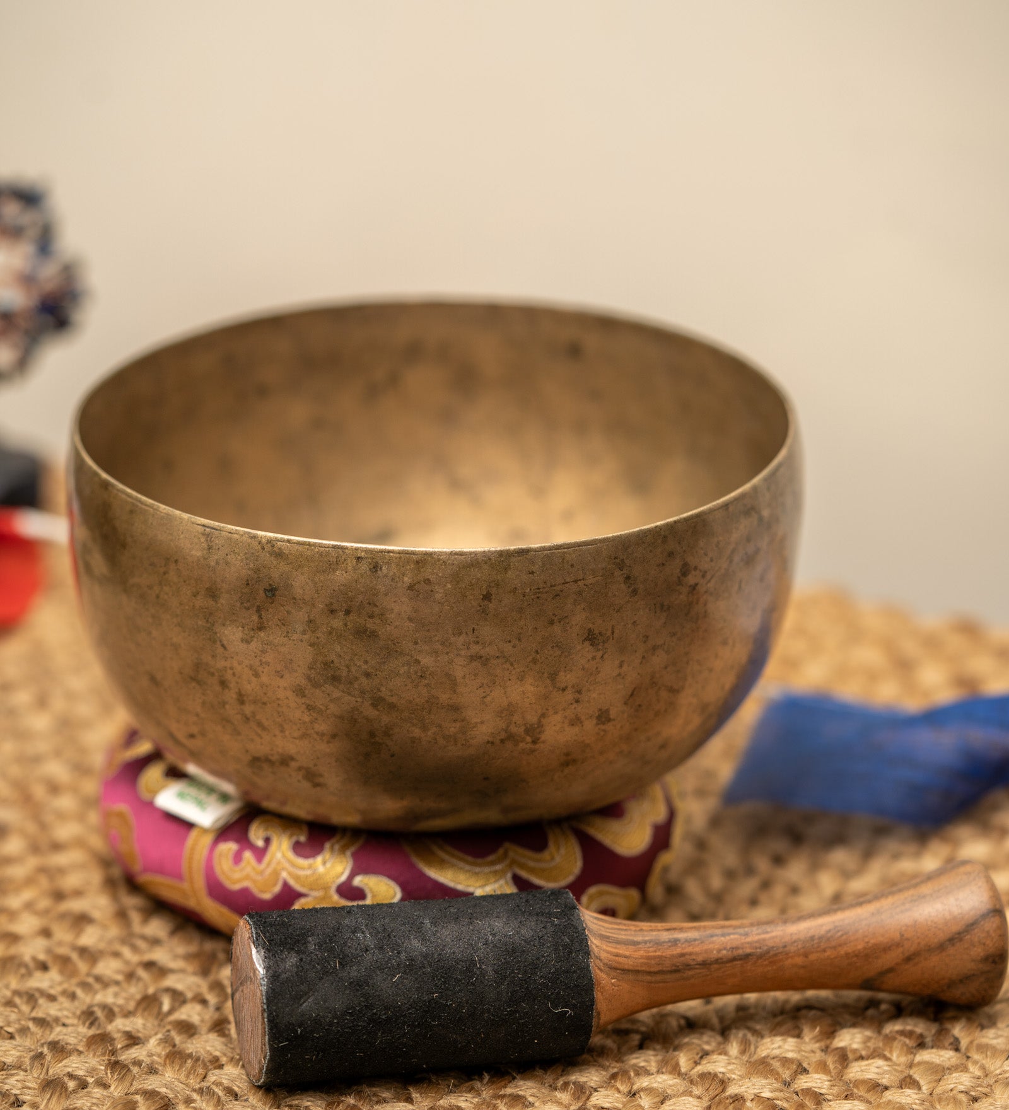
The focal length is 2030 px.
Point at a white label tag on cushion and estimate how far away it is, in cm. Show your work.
Position in the image: (198, 803)
Opposite edges: (156, 794), (240, 812)
Apparent size = sqrt((240 - 156)^2 + (812 - 794)^2) = 86 px
True size ≈ 2.4 cm
Distance = focal length * true size / apparent size = 2030 * 2.4 / 86 = 56.7 cm
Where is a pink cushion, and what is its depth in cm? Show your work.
Position in the image: (367, 858)
Opposite edges: (110, 841), (661, 863)
Apparent size = sqrt((661 - 110)^2 + (863 - 841)^2) = 551 px
True size ≈ 14.8 cm
Distance = focal length * true size / apparent size = 2030 * 14.8 / 551 = 54.5 cm
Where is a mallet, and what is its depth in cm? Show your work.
Position in the image: (569, 974)
Opposite edges: (236, 1001), (1003, 929)
Apparent size = sqrt((1003 - 236)^2 + (1001 - 929)^2) = 770 px
True size ≈ 18.3 cm
Distance = focal length * true size / apparent size = 2030 * 18.3 / 770 = 48.2 cm
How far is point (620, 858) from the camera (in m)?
0.558
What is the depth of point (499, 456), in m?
0.677
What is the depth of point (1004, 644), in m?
0.721
